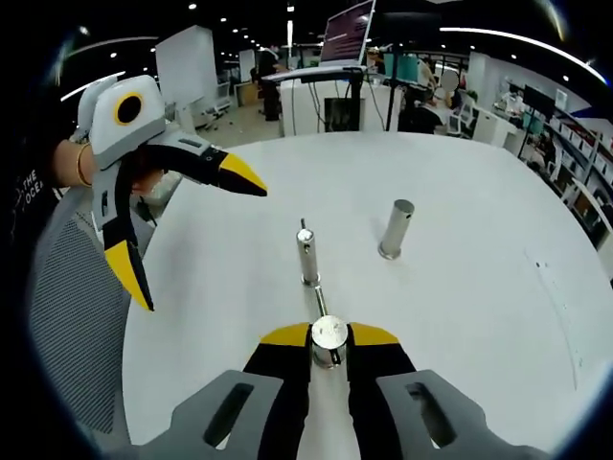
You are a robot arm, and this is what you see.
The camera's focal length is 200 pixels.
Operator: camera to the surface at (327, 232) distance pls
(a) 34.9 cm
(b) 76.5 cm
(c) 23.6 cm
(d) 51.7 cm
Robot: c
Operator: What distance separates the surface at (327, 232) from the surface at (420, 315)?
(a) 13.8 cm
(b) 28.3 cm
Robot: a
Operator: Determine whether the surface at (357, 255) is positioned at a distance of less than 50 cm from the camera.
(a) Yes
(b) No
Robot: a
